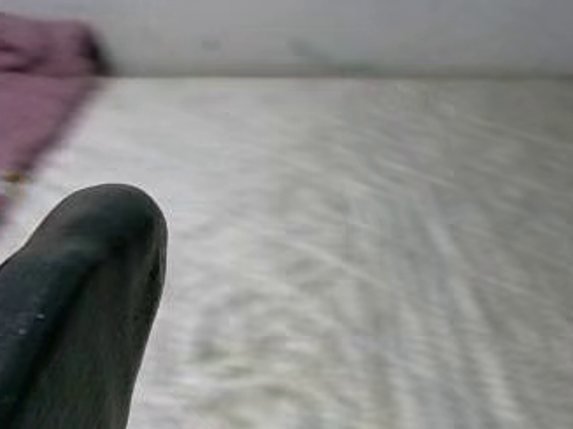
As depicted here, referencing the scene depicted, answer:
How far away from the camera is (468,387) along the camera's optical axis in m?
0.646

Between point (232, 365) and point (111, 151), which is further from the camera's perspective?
point (111, 151)

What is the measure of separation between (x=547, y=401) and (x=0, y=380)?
64.1cm

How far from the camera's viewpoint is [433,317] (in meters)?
0.737

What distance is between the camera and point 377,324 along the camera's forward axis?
0.731m

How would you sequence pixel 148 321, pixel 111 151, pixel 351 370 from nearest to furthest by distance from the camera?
1. pixel 148 321
2. pixel 351 370
3. pixel 111 151

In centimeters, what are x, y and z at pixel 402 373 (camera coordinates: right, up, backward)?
(10.9, -15.0, -66.7)

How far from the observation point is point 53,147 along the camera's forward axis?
1110mm

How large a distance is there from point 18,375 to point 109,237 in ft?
0.079

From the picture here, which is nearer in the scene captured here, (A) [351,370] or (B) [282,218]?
(A) [351,370]

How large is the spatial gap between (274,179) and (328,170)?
0.084 meters

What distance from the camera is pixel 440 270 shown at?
81.4 centimetres

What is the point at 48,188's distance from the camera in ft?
3.274

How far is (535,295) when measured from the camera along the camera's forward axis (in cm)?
76.9

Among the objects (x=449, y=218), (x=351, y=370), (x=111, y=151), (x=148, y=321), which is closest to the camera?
(x=148, y=321)

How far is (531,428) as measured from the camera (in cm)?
60.2

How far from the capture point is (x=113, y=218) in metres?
0.089

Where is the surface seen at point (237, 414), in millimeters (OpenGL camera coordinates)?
(-42, -174, -630)

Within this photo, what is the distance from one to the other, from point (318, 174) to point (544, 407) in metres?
0.500

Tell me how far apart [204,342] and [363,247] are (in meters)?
0.240

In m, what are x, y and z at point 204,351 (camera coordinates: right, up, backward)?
(-0.079, -0.132, -0.703)

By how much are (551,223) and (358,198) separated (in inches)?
10.07

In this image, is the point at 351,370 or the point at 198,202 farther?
the point at 198,202
